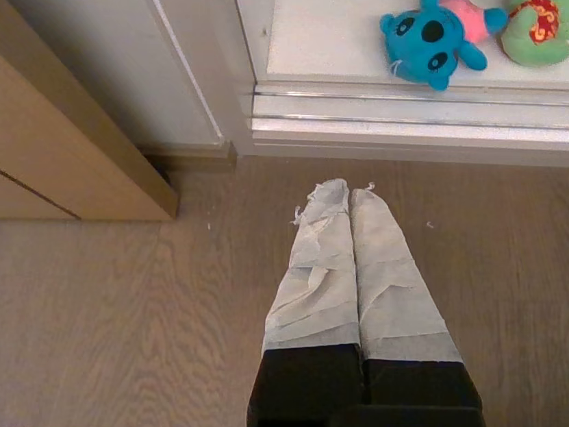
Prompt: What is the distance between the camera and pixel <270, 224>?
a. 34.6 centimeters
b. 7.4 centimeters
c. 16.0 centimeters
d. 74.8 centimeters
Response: d. 74.8 centimeters

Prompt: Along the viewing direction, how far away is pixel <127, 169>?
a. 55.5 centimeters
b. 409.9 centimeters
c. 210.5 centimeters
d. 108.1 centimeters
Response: a. 55.5 centimeters

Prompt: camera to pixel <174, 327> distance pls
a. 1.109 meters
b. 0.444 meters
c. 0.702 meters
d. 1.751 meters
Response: c. 0.702 meters

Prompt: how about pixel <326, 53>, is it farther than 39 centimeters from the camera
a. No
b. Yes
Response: b. Yes

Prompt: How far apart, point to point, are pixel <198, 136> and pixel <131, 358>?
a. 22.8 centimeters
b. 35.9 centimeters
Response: b. 35.9 centimeters

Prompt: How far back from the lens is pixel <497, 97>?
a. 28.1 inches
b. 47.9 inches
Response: a. 28.1 inches

